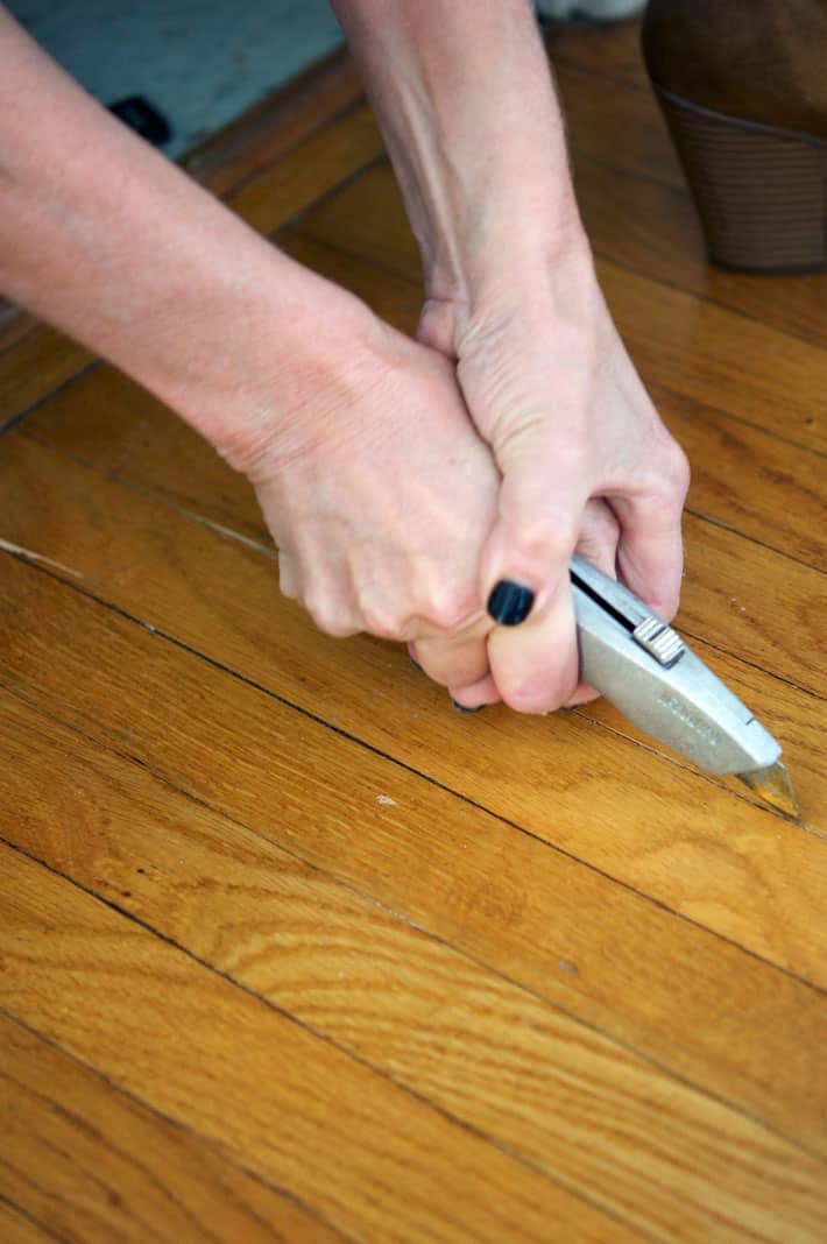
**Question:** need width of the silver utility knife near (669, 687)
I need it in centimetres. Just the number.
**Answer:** 3.0

